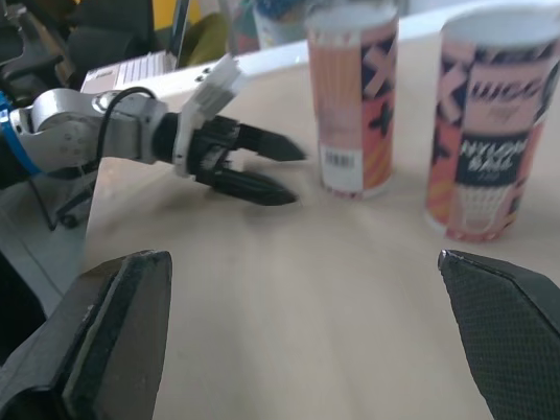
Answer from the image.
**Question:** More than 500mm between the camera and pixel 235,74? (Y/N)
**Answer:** N

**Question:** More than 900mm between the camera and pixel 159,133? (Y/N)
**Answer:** N

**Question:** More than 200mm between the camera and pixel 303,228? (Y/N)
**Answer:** Y

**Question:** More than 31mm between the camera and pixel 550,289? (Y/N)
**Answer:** Y

